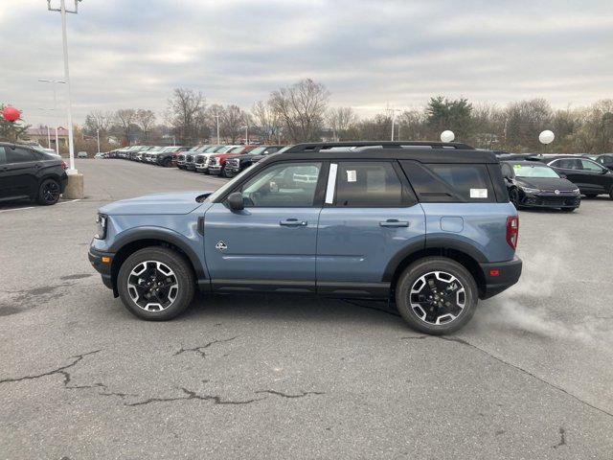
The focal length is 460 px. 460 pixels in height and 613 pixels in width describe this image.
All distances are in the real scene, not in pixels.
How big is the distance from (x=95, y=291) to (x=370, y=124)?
58660 millimetres

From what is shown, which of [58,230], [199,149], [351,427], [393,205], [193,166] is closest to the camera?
[351,427]

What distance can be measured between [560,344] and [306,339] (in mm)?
2304

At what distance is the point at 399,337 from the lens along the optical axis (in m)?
4.25

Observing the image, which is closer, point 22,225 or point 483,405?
point 483,405

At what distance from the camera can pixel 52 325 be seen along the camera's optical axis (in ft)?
14.6

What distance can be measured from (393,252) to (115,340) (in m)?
2.62

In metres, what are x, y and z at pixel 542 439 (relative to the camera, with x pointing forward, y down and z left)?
(2.78, 1.26, -1.42)

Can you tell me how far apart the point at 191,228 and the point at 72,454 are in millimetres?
2216

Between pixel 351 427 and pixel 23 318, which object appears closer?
pixel 351 427

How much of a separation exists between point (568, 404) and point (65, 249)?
24.3 feet

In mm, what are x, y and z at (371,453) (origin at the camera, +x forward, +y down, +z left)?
(2625, 1274, -368)

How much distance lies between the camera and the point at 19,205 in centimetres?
1286

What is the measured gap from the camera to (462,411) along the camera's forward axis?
3.07m

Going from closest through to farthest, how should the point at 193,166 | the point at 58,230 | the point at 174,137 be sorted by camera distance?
1. the point at 58,230
2. the point at 193,166
3. the point at 174,137

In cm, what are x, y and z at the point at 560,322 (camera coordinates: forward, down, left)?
(471, 94, -260)

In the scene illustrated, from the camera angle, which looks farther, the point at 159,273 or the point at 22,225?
the point at 22,225

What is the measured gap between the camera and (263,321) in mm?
4586

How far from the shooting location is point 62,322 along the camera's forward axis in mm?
4527

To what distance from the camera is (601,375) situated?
3582 mm

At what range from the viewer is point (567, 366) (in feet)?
12.3

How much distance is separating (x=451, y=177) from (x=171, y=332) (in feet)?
9.78

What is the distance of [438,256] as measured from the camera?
14.1 feet
